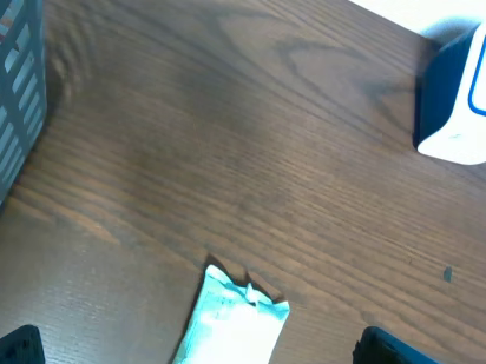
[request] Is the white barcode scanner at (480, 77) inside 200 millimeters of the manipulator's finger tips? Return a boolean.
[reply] False
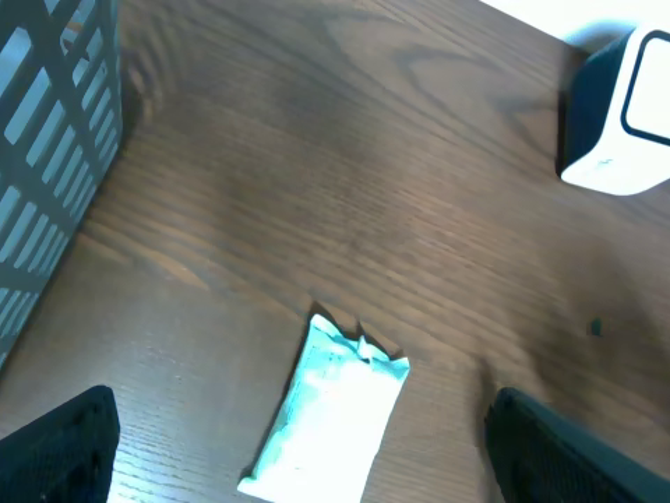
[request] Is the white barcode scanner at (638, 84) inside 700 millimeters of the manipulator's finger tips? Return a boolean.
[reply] True
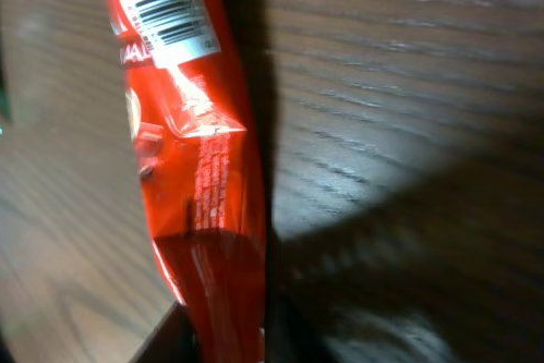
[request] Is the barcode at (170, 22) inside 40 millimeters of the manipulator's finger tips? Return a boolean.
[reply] False
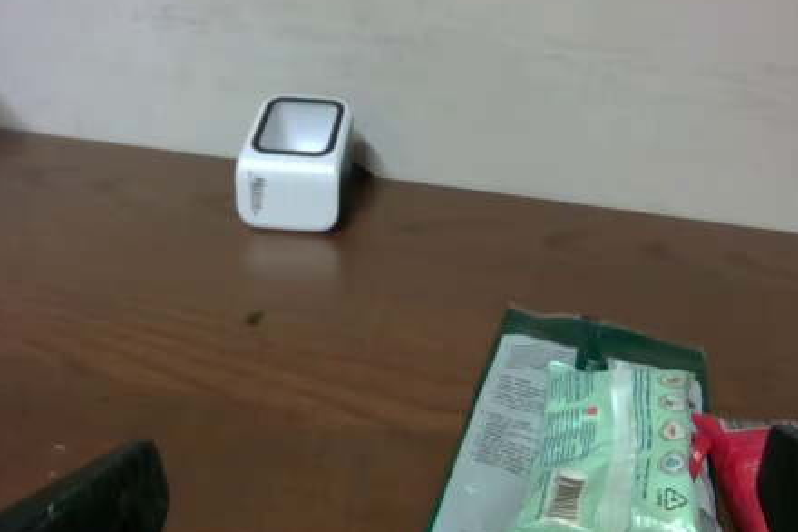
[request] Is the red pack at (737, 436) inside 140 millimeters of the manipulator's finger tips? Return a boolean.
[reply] False
